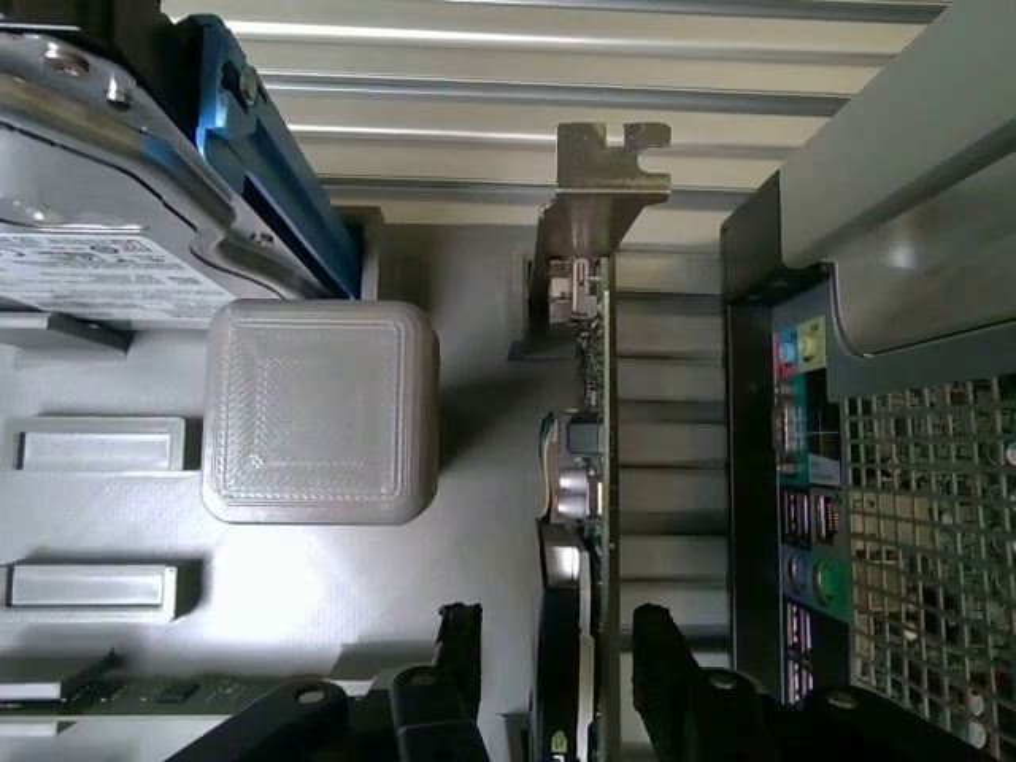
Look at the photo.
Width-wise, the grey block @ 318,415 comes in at 2.9 centimetres.
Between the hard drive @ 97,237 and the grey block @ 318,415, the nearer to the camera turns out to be the grey block.
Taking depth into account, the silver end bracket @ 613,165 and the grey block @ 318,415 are 6.3 centimetres apart.
